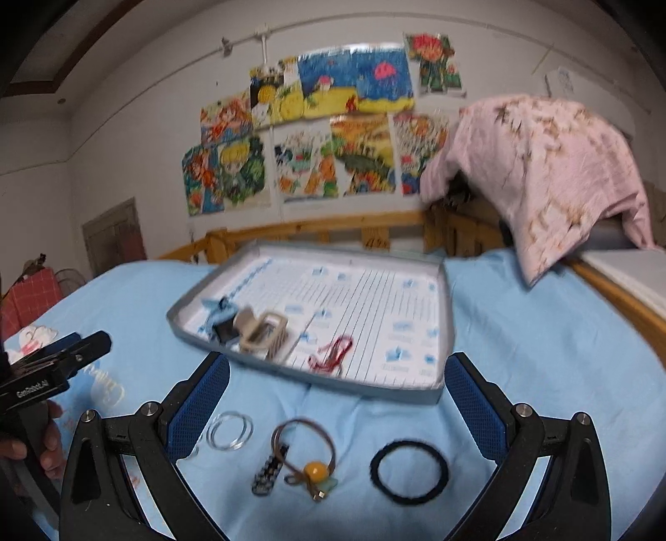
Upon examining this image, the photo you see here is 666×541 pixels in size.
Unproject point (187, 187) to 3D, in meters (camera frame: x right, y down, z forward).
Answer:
(-0.796, -0.505, 1.148)

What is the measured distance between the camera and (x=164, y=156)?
1093mm

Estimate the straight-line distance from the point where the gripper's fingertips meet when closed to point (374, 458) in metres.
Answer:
0.10

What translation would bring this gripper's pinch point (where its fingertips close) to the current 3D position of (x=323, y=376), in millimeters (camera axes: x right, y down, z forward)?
(-12, 49, 88)

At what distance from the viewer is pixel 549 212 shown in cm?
26.3

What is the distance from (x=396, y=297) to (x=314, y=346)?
0.457ft

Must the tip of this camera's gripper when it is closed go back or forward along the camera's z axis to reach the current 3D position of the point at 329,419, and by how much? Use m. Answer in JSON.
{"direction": "forward", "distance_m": 0.074}

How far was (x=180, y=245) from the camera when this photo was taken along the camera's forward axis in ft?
4.20

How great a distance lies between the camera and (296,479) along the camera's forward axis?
0.464ft

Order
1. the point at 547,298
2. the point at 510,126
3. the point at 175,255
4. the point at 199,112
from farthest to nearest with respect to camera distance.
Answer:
the point at 199,112 > the point at 175,255 > the point at 510,126 > the point at 547,298

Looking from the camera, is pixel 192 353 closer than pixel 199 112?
Yes

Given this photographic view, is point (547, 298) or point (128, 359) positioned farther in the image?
point (128, 359)

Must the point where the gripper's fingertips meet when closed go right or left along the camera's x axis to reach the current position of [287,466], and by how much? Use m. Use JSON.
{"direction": "left", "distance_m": 0.037}

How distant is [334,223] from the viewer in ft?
3.58

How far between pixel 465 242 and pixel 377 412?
78.9 centimetres

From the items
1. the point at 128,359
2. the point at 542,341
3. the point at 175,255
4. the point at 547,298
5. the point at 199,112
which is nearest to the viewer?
the point at 542,341

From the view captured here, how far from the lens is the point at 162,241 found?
1290 mm

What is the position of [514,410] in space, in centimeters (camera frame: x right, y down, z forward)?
(5.6, 4.1, 5.8)

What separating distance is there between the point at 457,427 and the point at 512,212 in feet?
1.16

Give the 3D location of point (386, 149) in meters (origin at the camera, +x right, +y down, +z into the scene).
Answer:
(0.220, -0.567, 0.987)

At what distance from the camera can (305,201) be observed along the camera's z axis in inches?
43.90

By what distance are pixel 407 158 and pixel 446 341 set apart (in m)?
0.96

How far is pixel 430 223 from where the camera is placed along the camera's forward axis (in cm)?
102.0

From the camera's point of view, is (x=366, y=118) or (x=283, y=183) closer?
(x=366, y=118)

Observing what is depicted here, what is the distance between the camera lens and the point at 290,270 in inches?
16.98

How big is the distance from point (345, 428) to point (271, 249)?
0.36 metres

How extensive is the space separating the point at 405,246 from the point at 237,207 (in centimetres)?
81.8
